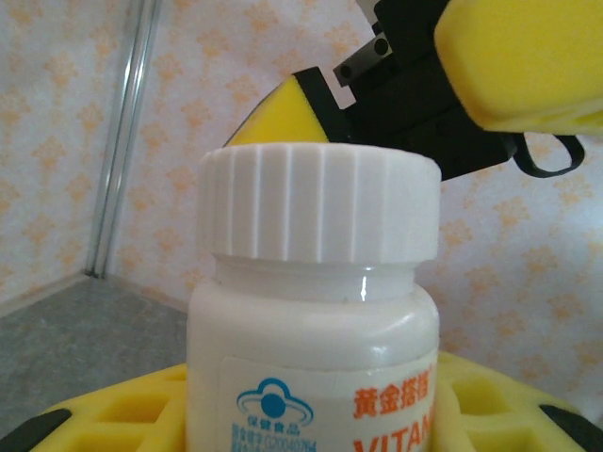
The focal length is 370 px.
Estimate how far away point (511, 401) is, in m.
0.060
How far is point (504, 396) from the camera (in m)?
0.061
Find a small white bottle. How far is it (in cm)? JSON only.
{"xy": [313, 344], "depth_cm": 4.6}
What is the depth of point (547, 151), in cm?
58.1
